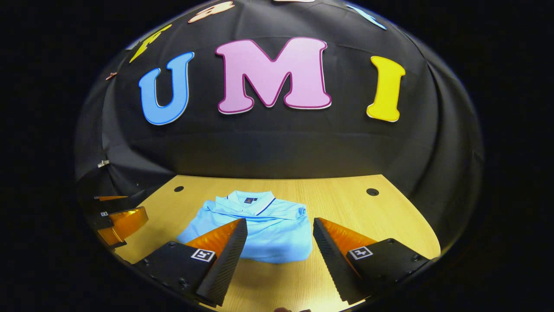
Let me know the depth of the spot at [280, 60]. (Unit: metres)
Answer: 0.310
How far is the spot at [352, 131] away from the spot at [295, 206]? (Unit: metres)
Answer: 0.348
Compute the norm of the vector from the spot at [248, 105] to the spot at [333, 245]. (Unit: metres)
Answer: 0.428
